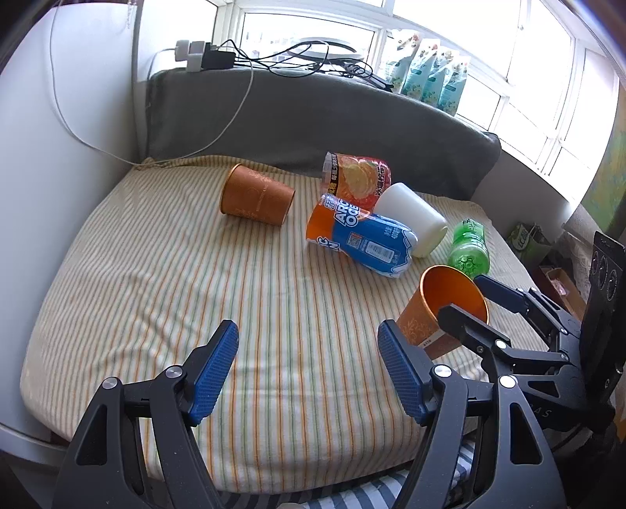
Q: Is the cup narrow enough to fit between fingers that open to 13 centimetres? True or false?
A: true
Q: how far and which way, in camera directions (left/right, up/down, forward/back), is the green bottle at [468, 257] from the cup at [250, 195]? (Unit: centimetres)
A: 28.1 centimetres right; 7.5 centimetres down; 1.2 centimetres back
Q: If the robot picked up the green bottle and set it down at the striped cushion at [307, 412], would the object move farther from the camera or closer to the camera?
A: closer
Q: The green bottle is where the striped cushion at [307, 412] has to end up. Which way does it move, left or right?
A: right
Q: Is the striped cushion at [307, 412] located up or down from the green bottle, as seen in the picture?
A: down
